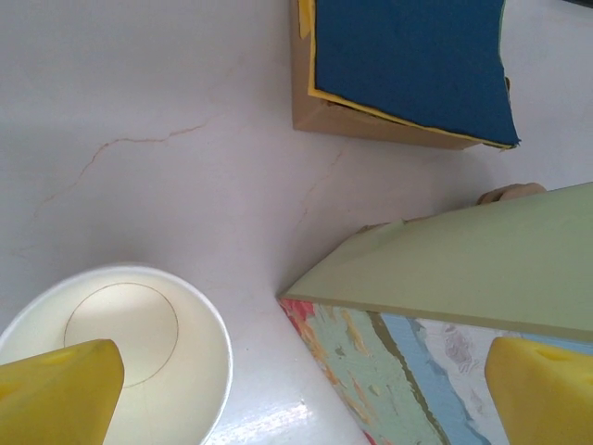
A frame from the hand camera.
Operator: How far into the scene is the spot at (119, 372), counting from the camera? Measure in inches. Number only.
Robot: 3.7
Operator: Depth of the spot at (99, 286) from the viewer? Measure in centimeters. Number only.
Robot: 21.1
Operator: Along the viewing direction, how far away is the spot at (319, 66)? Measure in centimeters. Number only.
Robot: 25.0
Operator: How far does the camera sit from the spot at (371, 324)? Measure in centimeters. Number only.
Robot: 18.5
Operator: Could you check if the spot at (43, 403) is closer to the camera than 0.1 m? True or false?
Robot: True
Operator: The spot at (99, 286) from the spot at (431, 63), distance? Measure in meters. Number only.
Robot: 0.297
